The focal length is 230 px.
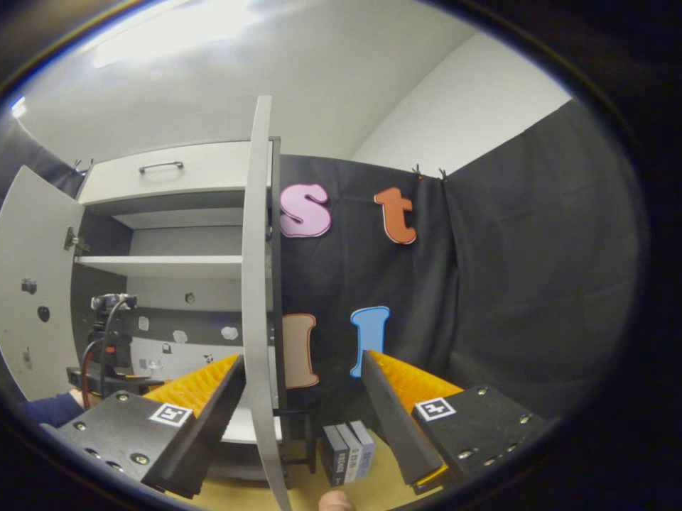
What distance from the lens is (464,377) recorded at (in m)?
0.634

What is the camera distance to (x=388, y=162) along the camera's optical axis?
1488mm

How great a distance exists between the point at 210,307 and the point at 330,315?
0.365 meters

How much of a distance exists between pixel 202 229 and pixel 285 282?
1.050 ft

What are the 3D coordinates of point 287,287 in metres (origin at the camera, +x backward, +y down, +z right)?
(-0.661, 0.110, -0.159)

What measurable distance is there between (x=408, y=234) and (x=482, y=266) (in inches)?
11.92

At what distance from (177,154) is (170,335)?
0.583 meters

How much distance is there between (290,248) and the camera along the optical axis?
0.697 m

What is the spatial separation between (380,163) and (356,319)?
4.510 ft

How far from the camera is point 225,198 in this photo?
0.413 meters

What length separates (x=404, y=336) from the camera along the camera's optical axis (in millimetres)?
696

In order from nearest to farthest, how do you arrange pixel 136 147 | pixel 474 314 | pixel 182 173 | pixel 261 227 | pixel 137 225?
pixel 261 227 → pixel 182 173 → pixel 137 225 → pixel 474 314 → pixel 136 147

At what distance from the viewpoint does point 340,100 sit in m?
1.379

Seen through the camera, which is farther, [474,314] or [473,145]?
[473,145]

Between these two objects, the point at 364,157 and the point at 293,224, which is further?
the point at 364,157

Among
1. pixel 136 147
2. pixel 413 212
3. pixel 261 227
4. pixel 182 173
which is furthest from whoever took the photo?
pixel 136 147

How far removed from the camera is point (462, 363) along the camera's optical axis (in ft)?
2.173

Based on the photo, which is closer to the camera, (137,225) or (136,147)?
(137,225)

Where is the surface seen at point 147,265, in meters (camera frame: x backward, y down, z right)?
(-0.330, 0.021, -0.378)

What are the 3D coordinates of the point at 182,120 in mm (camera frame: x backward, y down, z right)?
(-1163, -1245, -1161)

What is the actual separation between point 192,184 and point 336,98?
1.584 m

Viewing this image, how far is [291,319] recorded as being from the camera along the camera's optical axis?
636 mm

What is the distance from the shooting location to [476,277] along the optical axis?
0.703 metres
